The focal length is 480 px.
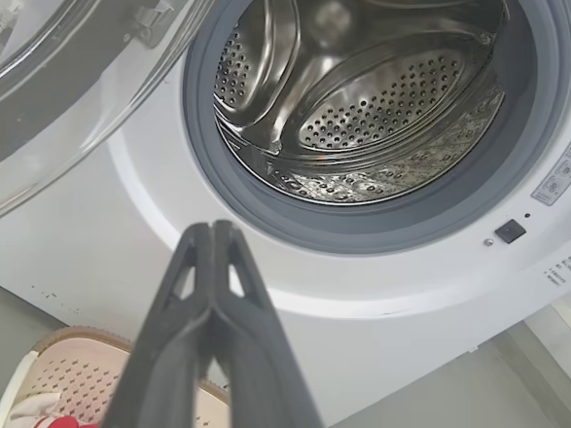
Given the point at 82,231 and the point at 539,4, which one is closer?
the point at 539,4

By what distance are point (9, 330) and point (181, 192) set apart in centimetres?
30.4

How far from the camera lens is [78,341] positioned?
472mm

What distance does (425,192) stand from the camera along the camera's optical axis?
1.755 feet

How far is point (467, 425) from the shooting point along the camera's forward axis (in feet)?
4.069

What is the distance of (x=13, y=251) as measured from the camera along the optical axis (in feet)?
1.736

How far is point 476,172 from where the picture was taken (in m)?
0.503

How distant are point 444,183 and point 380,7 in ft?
1.200

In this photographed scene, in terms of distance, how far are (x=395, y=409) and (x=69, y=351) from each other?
0.806 m

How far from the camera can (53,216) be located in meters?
0.501

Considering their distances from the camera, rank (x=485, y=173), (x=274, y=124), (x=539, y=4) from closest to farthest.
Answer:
(x=539, y=4) → (x=485, y=173) → (x=274, y=124)

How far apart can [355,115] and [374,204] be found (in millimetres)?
323

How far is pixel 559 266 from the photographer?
52.3 cm

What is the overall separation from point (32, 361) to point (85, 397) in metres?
0.148

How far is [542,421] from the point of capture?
1562mm

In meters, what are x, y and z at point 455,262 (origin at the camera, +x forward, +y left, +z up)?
(0.547, -0.182, -0.052)

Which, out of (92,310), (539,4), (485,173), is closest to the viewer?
(539,4)

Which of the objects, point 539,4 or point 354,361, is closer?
point 539,4

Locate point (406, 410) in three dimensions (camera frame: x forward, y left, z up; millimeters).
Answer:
(1100, -262, -435)

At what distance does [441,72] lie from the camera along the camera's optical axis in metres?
0.781

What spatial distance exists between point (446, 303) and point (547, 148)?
19.1cm

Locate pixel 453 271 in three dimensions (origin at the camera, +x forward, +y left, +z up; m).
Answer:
(0.553, -0.182, -0.063)
